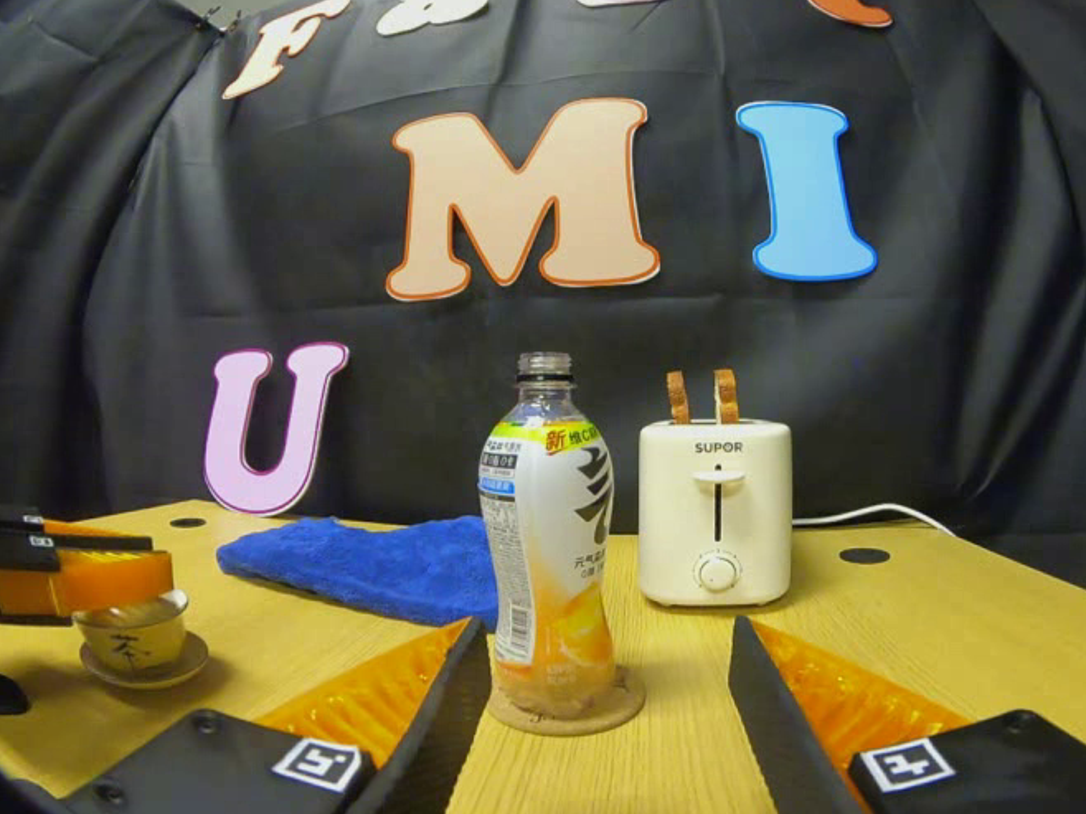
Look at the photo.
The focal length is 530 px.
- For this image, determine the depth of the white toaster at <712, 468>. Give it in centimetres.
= 40.0
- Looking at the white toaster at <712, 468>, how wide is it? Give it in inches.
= 4.8
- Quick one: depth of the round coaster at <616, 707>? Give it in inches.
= 9.9
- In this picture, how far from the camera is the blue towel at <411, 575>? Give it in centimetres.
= 40.4
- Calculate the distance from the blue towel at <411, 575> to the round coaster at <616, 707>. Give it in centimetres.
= 23.3
